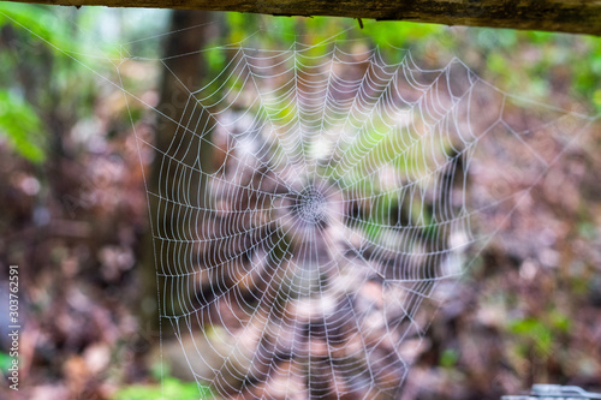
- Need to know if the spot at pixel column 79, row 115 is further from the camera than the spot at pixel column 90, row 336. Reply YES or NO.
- YES.
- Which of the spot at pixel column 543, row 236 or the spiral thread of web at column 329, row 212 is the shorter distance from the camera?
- The spiral thread of web at column 329, row 212.
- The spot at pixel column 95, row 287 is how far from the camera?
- 77.1 centimetres.
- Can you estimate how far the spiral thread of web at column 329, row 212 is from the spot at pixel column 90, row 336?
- 23.9 centimetres.
